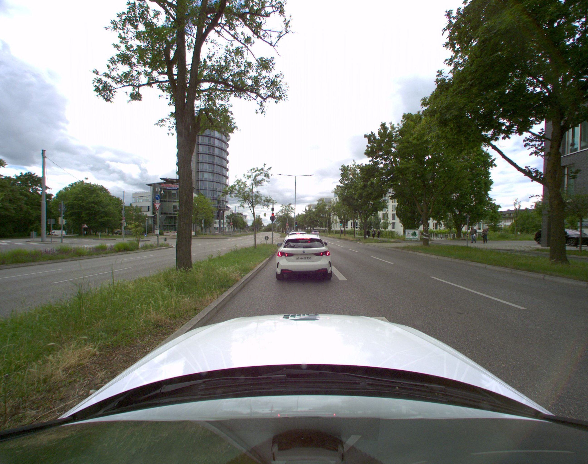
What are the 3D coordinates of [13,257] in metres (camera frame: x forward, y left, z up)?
(11.04, 14.29, -1.31)

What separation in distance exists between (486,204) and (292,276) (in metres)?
35.2

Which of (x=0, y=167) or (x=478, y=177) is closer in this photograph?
(x=0, y=167)

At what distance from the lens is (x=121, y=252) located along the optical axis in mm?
17151

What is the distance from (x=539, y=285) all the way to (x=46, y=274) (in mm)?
16712

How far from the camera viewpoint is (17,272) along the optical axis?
921 centimetres

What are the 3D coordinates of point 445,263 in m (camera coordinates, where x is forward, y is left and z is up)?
(9.93, -6.67, -1.48)

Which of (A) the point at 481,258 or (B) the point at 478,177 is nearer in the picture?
(A) the point at 481,258

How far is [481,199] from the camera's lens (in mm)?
29248

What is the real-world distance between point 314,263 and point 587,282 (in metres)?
7.05

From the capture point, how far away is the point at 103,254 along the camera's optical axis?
51.6 feet

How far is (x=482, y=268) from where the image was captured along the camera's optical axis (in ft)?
28.4

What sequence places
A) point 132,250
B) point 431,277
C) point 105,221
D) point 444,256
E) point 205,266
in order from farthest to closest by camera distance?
point 105,221 > point 132,250 > point 444,256 > point 205,266 > point 431,277

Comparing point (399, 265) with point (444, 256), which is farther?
point (444, 256)

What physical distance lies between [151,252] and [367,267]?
18.2 meters

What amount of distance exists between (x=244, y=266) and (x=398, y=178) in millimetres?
16058

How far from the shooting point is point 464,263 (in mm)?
9864

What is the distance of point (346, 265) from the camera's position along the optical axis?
32.3ft

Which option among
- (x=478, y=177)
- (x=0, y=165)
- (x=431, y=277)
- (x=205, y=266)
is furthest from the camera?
(x=478, y=177)

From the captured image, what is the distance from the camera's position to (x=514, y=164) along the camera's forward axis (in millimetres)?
9214

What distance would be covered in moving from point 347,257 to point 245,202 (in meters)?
8.73

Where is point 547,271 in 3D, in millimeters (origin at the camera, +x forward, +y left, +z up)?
(6843, -7743, -1246)

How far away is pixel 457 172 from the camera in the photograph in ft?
47.2
